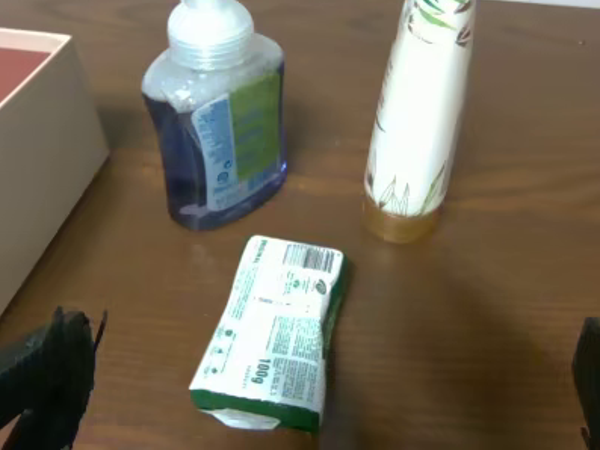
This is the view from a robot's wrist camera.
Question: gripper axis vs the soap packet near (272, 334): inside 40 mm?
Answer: no

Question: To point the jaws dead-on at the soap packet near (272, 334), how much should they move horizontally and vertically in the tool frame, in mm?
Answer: left by 26 mm, then down by 83 mm

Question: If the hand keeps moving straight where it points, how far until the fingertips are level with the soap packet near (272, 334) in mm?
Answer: 96 mm

